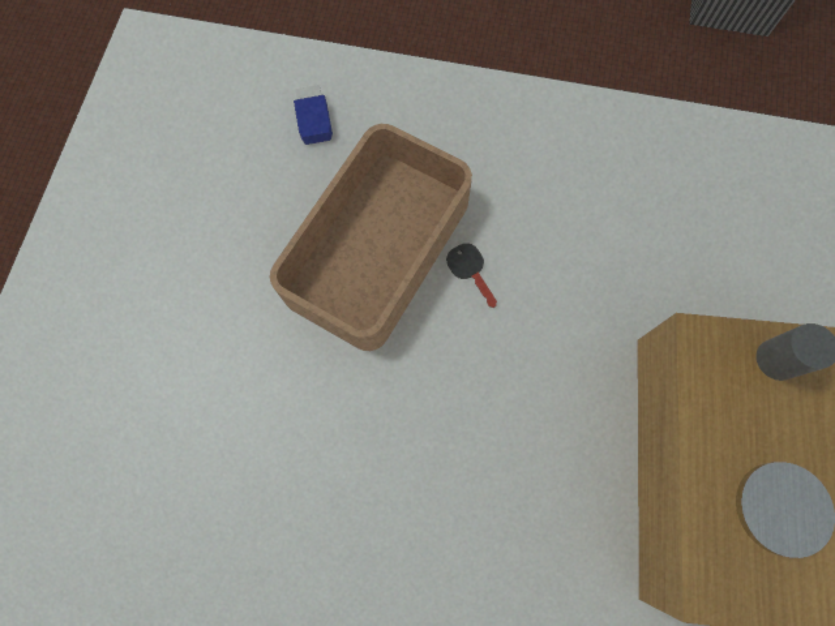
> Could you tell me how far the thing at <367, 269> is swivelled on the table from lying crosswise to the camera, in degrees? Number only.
60
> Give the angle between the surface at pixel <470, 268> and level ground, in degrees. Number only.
1
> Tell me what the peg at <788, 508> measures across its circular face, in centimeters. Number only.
5
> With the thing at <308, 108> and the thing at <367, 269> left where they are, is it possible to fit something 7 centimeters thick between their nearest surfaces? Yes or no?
no
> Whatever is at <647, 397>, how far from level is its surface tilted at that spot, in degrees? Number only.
90
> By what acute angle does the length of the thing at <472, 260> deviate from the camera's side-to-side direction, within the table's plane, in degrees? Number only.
60
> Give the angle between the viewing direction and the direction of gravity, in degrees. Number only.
17
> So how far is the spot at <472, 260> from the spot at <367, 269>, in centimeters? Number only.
8
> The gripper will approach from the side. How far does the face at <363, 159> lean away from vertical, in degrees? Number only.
1
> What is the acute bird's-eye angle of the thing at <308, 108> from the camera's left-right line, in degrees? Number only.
78
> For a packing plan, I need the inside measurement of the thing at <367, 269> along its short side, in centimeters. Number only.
8
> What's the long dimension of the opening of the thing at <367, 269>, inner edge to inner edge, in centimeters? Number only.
14
